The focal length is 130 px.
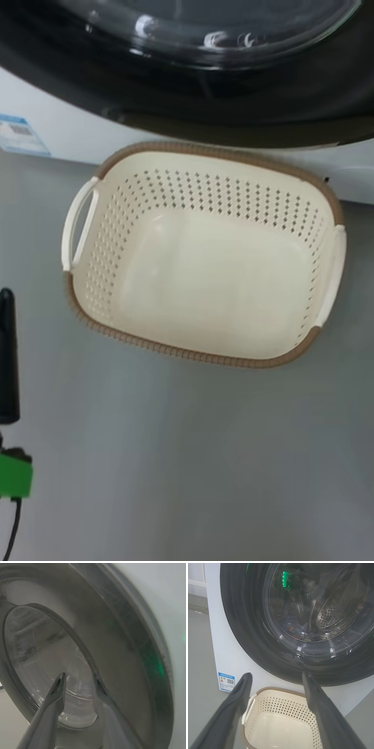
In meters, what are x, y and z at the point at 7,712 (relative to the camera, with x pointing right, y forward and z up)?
(-0.647, 0.862, -0.432)

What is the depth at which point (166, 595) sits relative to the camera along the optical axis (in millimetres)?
116

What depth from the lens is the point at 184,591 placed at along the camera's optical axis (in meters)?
0.110

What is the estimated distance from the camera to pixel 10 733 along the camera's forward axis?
71.2 cm

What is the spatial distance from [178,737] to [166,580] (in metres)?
0.177

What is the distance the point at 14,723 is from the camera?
77.2 centimetres

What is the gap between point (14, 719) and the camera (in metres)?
0.801

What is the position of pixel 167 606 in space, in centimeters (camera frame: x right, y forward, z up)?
(6.5, 11.9, 4.3)

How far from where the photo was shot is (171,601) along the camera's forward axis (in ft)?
0.383

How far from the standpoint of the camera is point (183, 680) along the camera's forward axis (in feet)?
0.449

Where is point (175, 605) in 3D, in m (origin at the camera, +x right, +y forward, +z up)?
(0.070, 0.117, 0.043)

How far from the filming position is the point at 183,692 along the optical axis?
142 mm

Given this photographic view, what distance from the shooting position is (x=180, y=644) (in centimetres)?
12.6

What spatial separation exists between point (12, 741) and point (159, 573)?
3.043 feet
